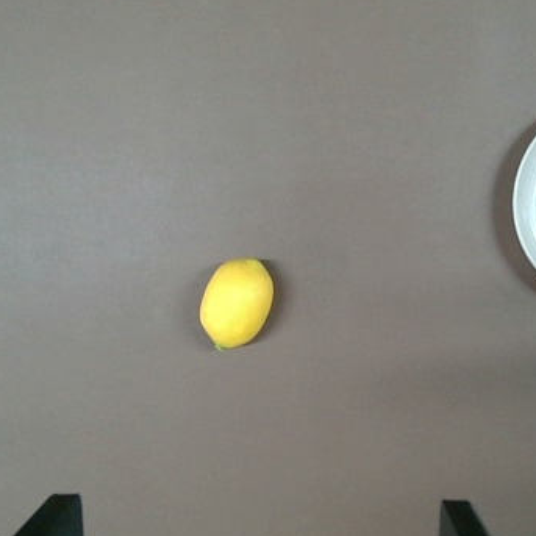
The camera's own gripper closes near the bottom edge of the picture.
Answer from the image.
In the robot's wrist image, does the tool tip move up or down to aim at the lemon? up
Tell me how much farther the gripper must advance to line up with the lemon. (Unit: metres) 0.388
Horizontal alignment with the lemon requires moving which way, left or right? left
